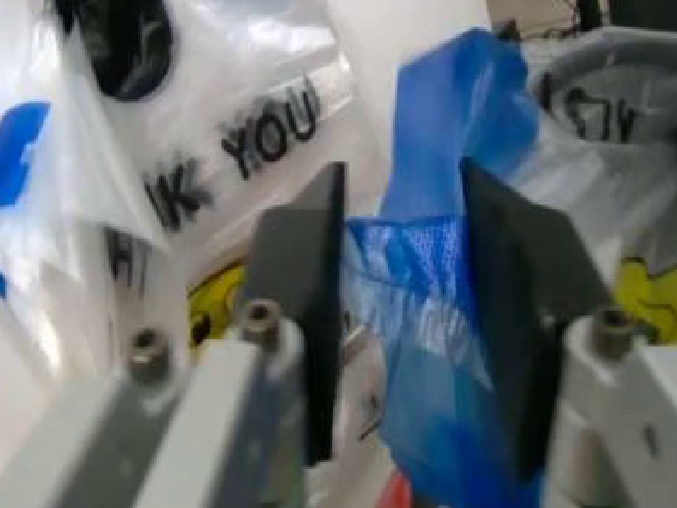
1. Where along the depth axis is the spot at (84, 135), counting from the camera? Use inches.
about 12.3 in
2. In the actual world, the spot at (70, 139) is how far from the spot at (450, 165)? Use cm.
about 24.4 cm
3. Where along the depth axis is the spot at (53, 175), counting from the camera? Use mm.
about 301 mm
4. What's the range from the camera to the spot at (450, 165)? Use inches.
about 5.8 in
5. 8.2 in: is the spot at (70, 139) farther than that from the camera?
yep
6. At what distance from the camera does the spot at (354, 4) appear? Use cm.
about 56.3 cm
